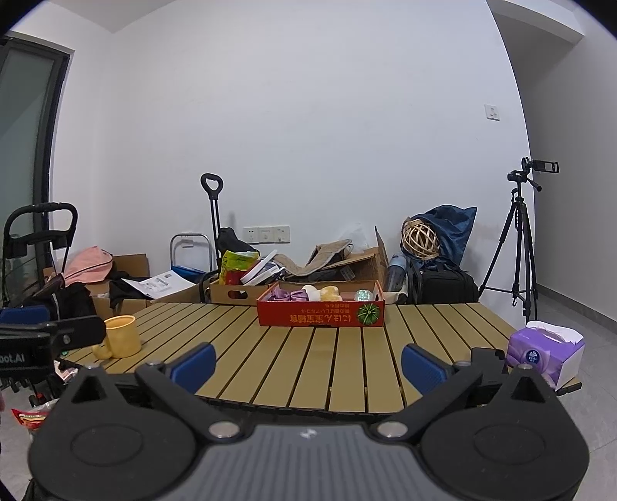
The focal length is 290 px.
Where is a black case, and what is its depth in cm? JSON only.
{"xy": [440, 286], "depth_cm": 102.2}
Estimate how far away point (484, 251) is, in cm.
132.6
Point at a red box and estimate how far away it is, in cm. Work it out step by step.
Pixel: (348, 312)
Endpoints: (257, 305), (384, 303)
Apparent size = √((384 − 257)² + (305 − 303)²) = 127 px
Physical size ≈ 32.6 cm
Depth = focal length × physical size ÷ apparent size = 290 × 32.6 ÷ 127 = 74.4 cm
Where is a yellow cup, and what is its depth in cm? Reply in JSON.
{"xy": [120, 343], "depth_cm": 53.8}
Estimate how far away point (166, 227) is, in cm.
161.1
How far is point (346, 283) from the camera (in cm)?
91.5
